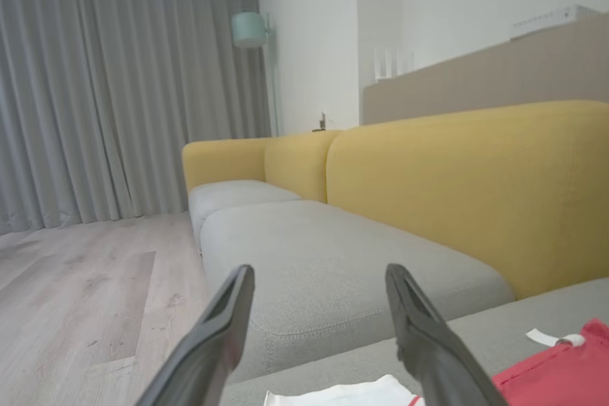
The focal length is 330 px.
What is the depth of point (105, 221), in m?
3.092
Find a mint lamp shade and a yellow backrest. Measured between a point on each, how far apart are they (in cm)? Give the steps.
Mint lamp shade: at (247, 22), depth ≈ 265.3 cm
Yellow backrest: at (512, 181), depth ≈ 69.4 cm
Difference across the image ≈ 198.3 cm
Depth difference = 265.3 − 69.4 = 195.9 cm
Distance = √(difference across the image² + depth difference²) = √(198.3² + 195.9²) = 278.7 cm
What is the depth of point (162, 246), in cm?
218.8
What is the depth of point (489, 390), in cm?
6.5
